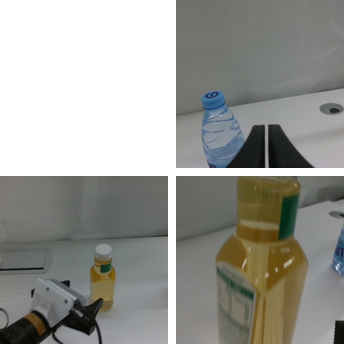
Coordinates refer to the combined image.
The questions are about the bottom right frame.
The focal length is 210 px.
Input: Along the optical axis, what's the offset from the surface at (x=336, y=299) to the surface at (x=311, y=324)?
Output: -4.2 cm
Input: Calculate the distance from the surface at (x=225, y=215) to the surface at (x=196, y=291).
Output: 21.0 cm
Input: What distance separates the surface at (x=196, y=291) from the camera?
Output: 27.9 cm
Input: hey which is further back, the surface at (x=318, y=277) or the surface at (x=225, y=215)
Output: the surface at (x=225, y=215)
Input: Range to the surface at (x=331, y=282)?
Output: 31.0 cm
